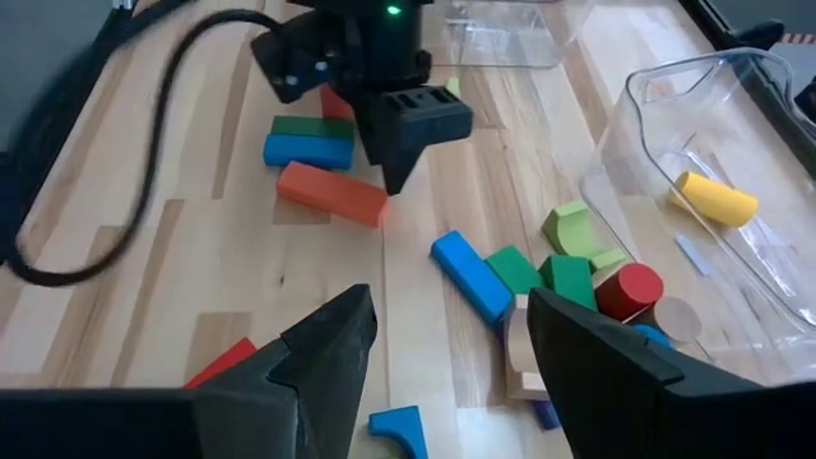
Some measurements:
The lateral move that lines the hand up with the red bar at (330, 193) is 3.2 in to the left.
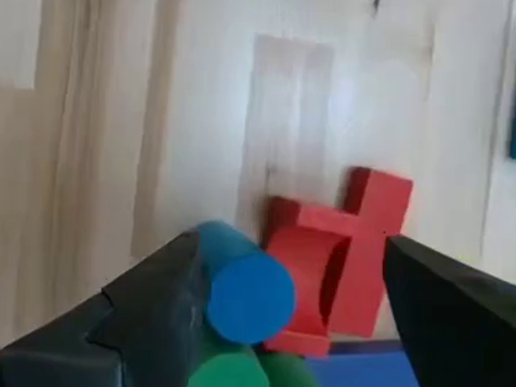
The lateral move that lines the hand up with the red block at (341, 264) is 1.1 in to the right.
